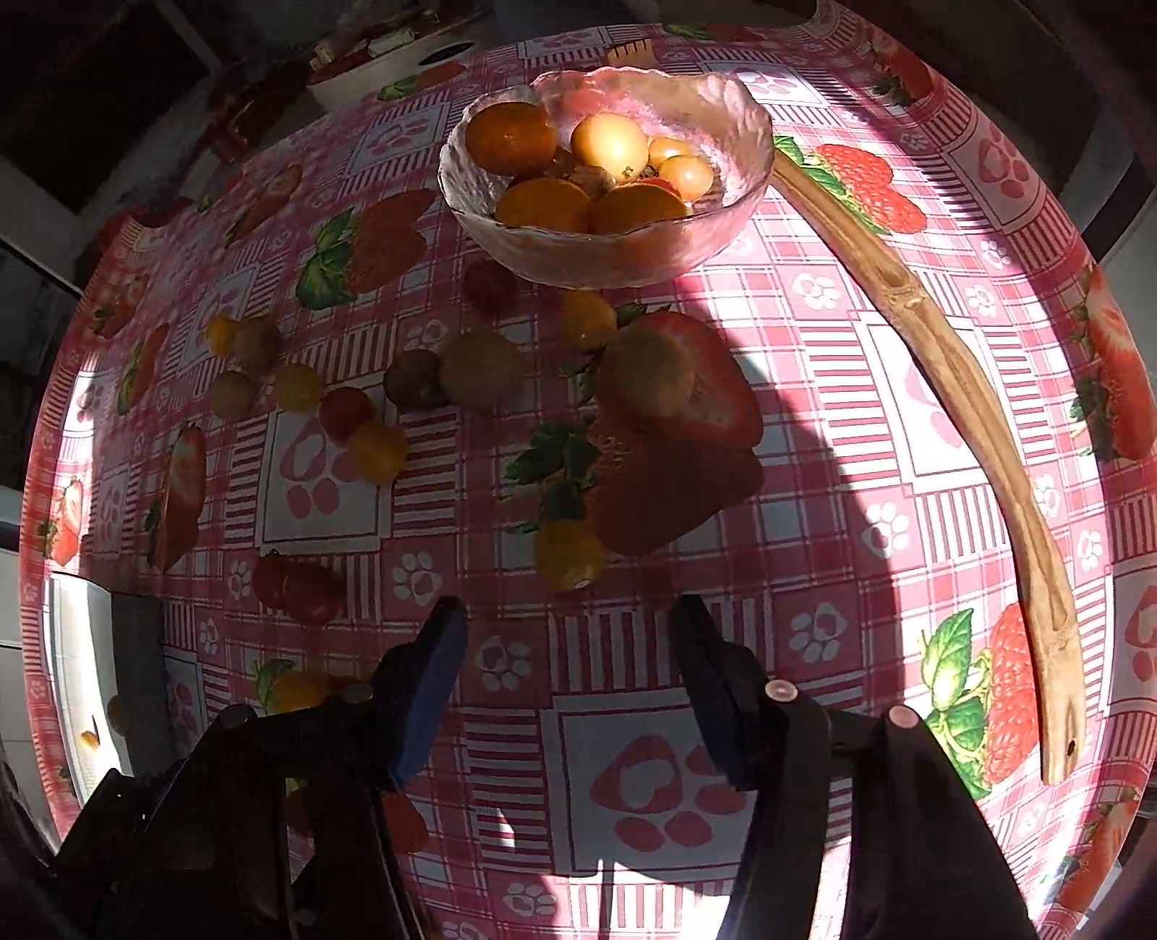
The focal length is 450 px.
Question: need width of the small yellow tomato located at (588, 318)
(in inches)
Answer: 0.7in

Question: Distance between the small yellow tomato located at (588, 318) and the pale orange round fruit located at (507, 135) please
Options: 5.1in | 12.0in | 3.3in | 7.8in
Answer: 3.3in

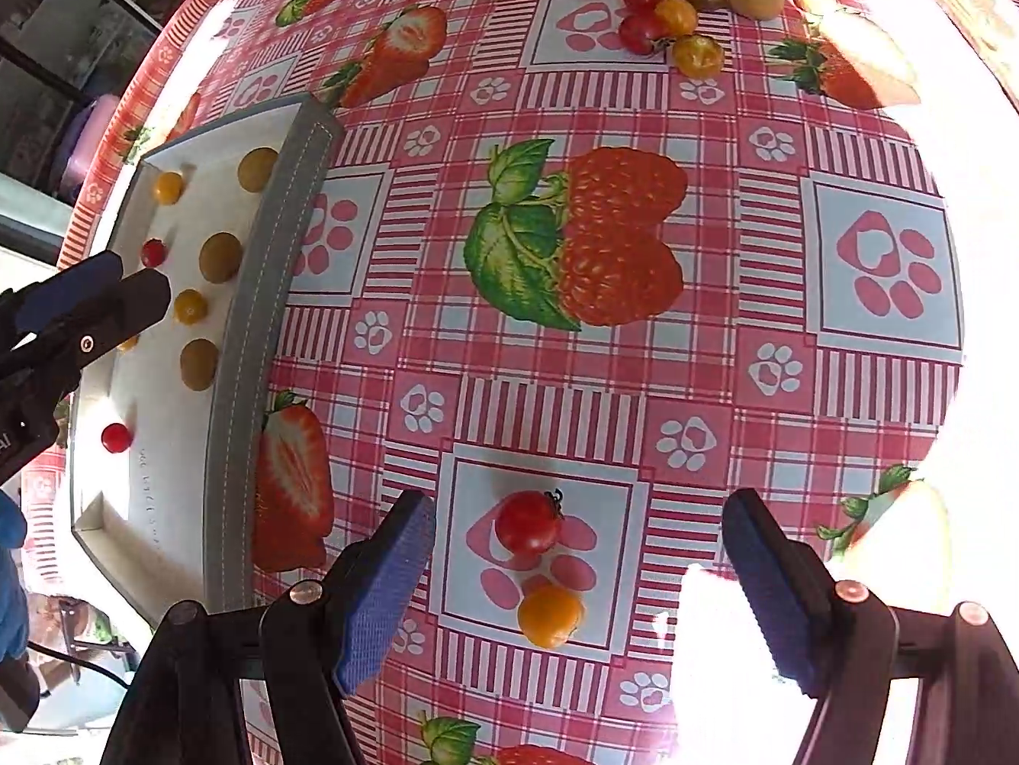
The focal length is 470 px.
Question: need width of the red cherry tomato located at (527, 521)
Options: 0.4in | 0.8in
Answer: 0.8in

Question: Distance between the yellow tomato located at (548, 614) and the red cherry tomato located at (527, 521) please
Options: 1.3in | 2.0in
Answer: 1.3in

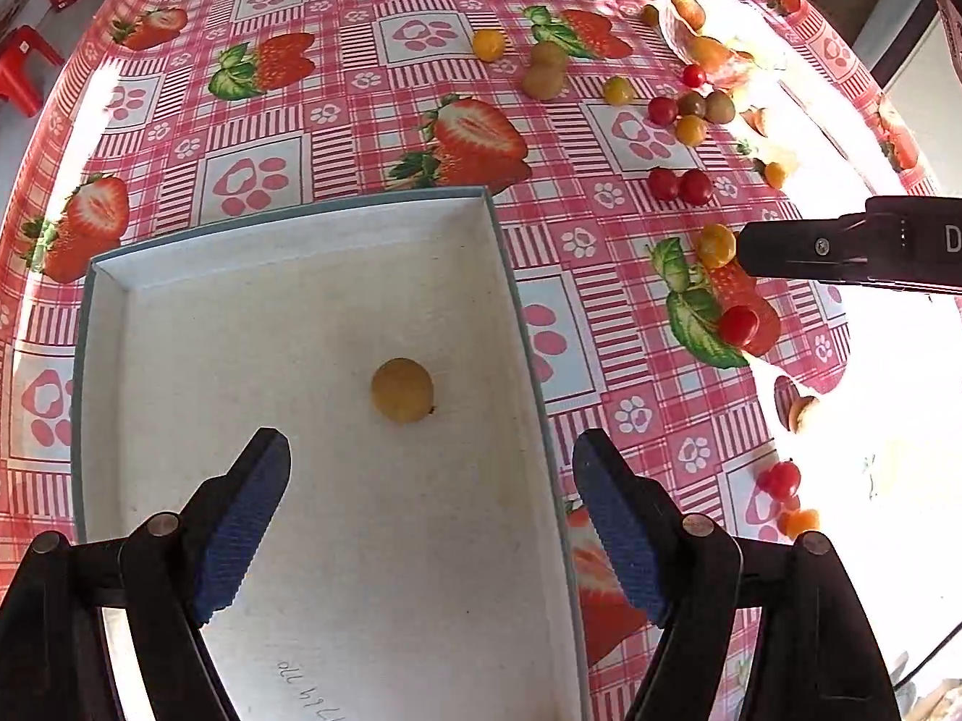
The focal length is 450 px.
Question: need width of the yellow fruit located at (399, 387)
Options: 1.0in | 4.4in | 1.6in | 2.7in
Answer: 1.0in

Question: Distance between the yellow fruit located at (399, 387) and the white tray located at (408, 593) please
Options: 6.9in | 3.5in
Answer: 3.5in

